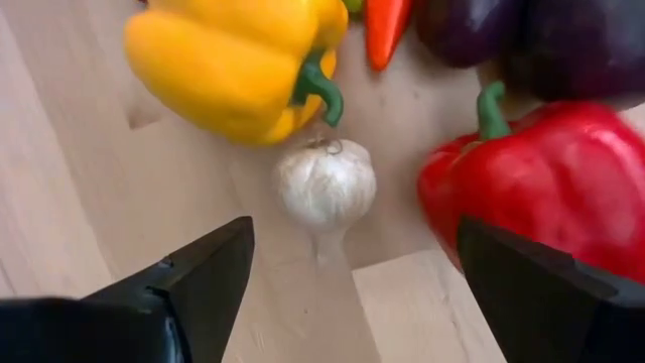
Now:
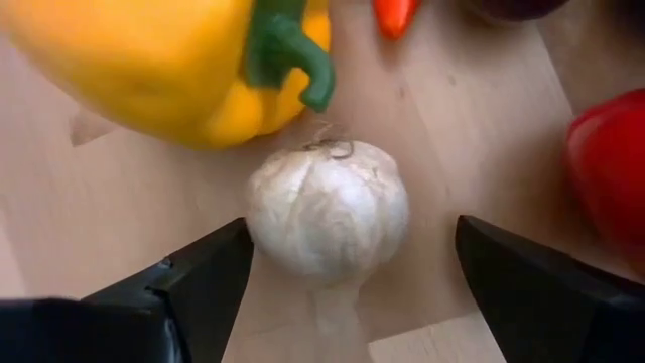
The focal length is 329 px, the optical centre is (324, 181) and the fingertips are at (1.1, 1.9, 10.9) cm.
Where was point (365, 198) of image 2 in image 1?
[350, 178]
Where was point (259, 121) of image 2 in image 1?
[291, 129]
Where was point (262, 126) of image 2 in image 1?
[291, 132]
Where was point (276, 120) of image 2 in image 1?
[298, 126]
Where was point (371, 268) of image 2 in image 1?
[353, 219]
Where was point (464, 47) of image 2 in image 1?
[425, 72]
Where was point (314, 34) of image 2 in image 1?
[327, 71]
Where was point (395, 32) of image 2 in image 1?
[380, 67]
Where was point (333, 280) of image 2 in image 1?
[329, 228]
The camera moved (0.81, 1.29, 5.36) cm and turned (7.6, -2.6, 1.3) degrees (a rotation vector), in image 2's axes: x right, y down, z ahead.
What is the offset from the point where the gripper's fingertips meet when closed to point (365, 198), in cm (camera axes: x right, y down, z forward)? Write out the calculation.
Same point in image 1: (350, 178)
Lens distortion: small
With the camera's turn undone = (350, 178) rotated by (-7.6, 2.6, -1.3) degrees = (366, 221)
Parallax in y = 221 − 198 = 23 px
Pixels from centre = 221 − 181 = 40 px
Depth = (focal length × move down − pixels from centre × move ahead) ÷ parallax = (329 × 1.29 − 40 × 5.36) ÷ 23 = (424.41 − 214.4) ÷ 23 = 210.01 ÷ 23 = 9.1 cm
Right of the camera = (x − centre x) × depth ÷ focal length = (365 − 324) × 9.1 ÷ 329 = 1.1 cm
Down from the camera = (y − centre y) × depth ÷ focal length = (198 − 181) × 9.1 ÷ 329 = 0.5 cm
Offset = (right, down, depth) − fingertips = (1.1, 0.5, 9.1) − (1.1, 1.9, 10.9) = (0.0, -1.4, -1.8) cm
Would the fingertips close on that exact spot? no
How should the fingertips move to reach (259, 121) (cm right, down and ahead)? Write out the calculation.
Same point in image 1: (291, 129)
Lens distortion: small
With the camera's turn undone = (291, 129) rotated by (-7.6, 2.6, -1.3) degrees = (306, 174)
Parallax in y = 174 − 121 = 53 px
Pixels from centre = 174 − 181 = -7 px
Depth = (focal length × move down − pixels from centre × move ahead) ÷ parallax = (329 × 1.29 − (-7) × 5.36) ÷ 53 = (424.41 − (-37.52)) ÷ 53 = 461.93 ÷ 53 = 8.7 cm
Right of the camera = (x − centre x) × depth ÷ focal length = (259 − 324) × 8.7 ÷ 329 = -1.7 cm
Down from the camera = (y − centre y) × depth ÷ focal length = (121 − 181) × 8.7 ÷ 329 = -1.6 cm
Offset = (right, down, depth) − fingertips = (-1.7, -1.6, 8.7) − (1.1, 1.9, 10.9) = (-2.8, -3.5, -2.2) cm
Would the fingertips close on that exact spot? no
